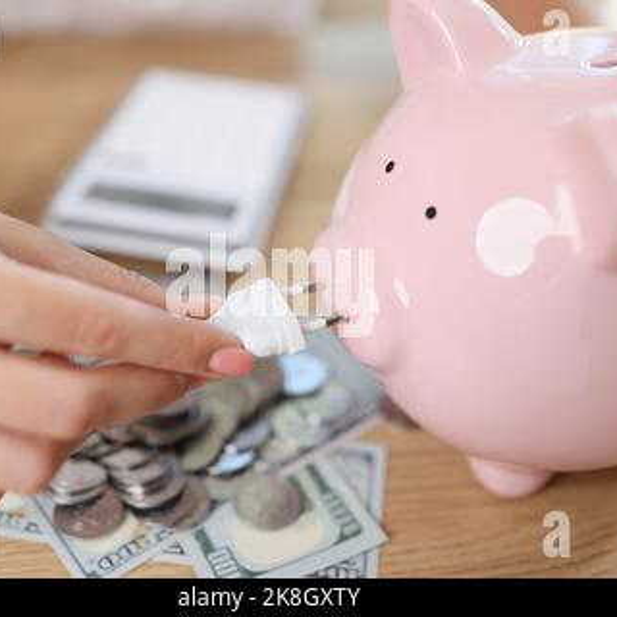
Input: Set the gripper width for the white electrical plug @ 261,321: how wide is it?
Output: roughly 3.4cm
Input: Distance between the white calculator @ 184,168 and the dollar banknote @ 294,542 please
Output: roughly 25.5cm
